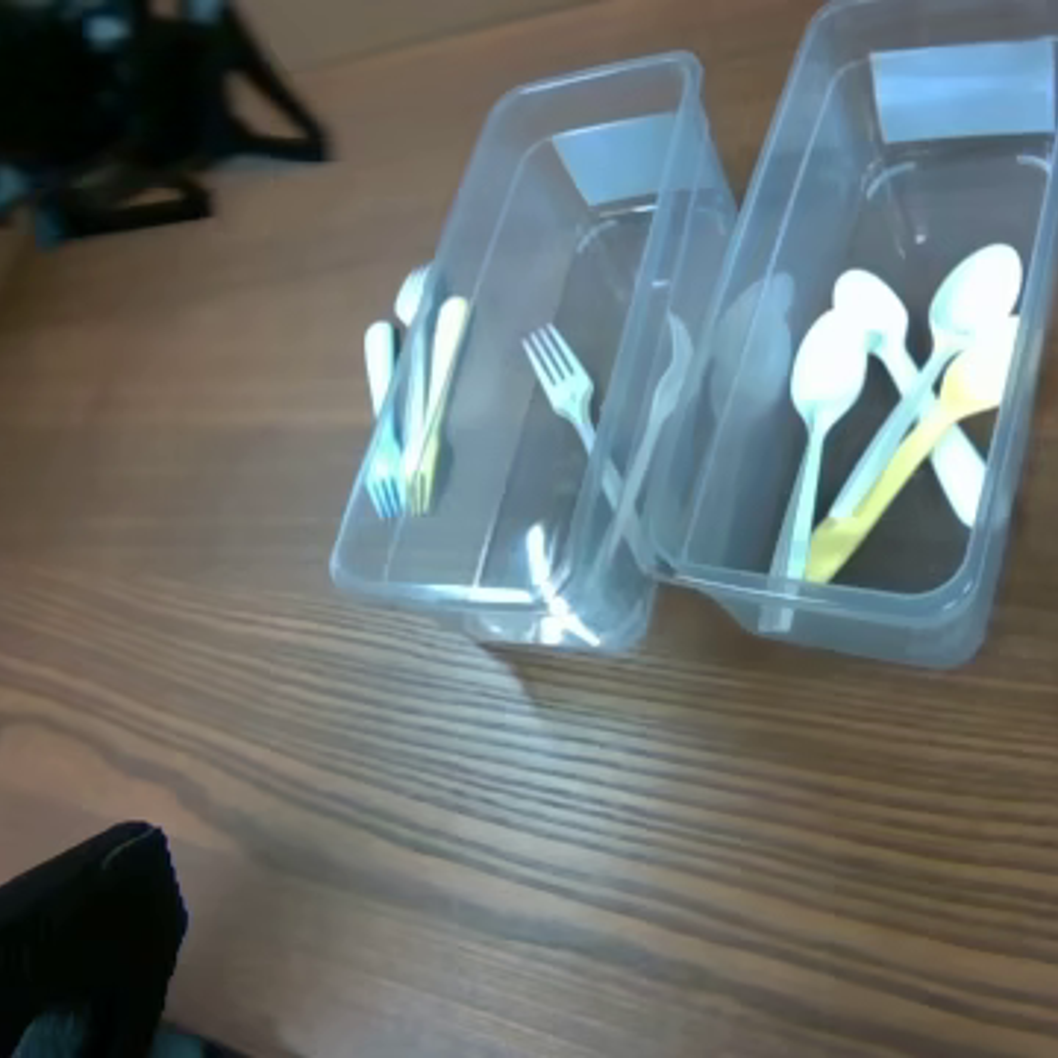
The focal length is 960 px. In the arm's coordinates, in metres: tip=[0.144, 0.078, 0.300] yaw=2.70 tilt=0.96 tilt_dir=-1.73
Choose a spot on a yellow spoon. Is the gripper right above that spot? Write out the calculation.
Yellow spoon: pixel (977, 371)
Where the gripper would land: (953, 983)
Error right in the picture: about 0.048 m
Error up in the picture: about 0.256 m
Picture right, in the arm's axes = (cos(yaw), sin(yaw)) = (cos(2.70), sin(2.70)) = (-0.904, 0.427)
Picture up, in the arm's axes = (-sin(yaw), cos(yaw)) = (-0.427, -0.904)
Move = error right * picture right + error up * picture up = 0.048 * (-0.904, 0.427) + 0.256 * (-0.427, -0.904) = (-0.153, -0.211) m
Goal = tip + move = (0.144, 0.078) + (-0.153, -0.211) = (-0.009, -0.133) m
Distance to move = sqrt((-0.153)^2 + (-0.211)^2) = 0.261 m
Lined up (within 0.02 m)? 0.261 >= 0.02, so no
